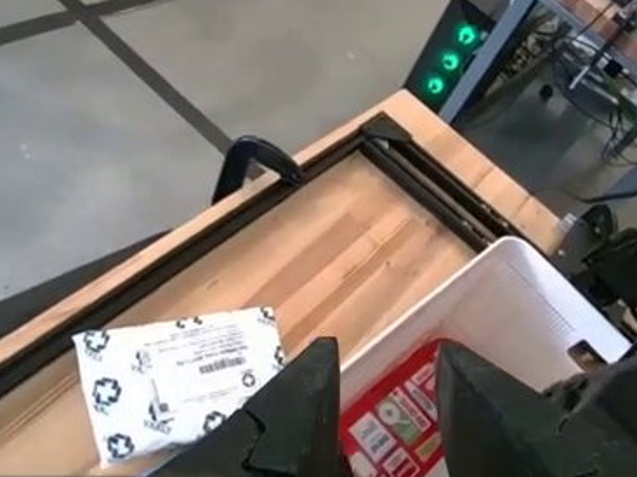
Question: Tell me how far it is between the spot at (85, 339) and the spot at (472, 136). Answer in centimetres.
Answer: 178.5 centimetres

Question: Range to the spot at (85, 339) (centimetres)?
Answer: 47.8 centimetres

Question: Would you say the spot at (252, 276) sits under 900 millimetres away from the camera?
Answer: Yes

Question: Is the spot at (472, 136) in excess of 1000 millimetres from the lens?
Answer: Yes

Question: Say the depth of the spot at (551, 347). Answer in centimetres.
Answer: 47.1 centimetres

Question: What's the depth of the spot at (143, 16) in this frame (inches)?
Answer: 86.8 inches

